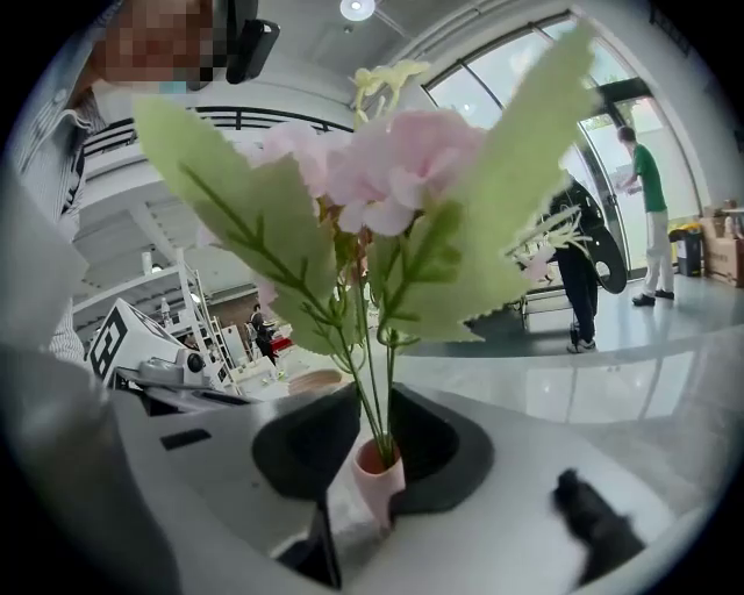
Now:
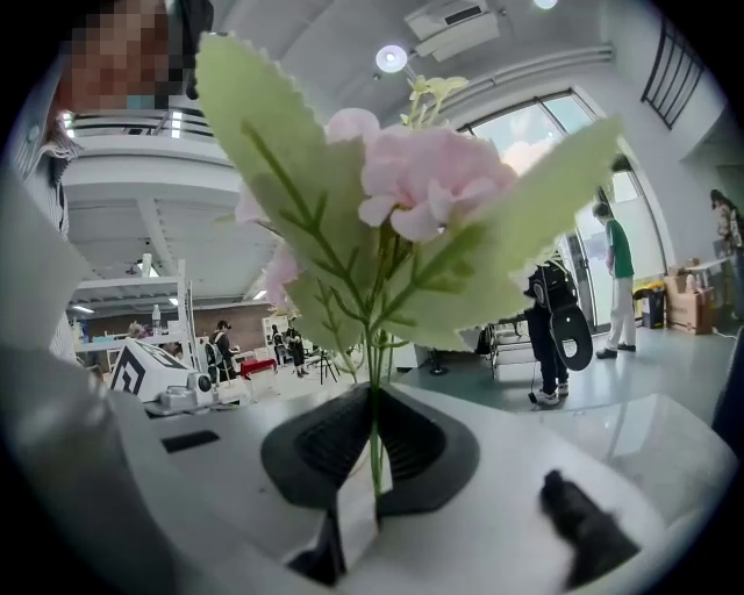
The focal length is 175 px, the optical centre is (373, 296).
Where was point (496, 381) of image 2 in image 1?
[527, 332]
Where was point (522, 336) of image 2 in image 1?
[553, 280]
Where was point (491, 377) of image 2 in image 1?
[521, 327]
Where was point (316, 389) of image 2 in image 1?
hidden
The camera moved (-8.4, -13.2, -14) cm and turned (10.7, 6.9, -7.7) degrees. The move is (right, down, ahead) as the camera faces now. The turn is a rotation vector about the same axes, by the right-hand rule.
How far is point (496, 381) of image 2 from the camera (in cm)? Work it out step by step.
In image 1: (527, 332)
Lens distortion: too large to triangulate
Depth by eye ≈ 175.0 cm
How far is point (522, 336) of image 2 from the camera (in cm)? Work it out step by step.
In image 1: (553, 280)
Lens distortion: too large to triangulate
Depth by eye ≈ 181.1 cm
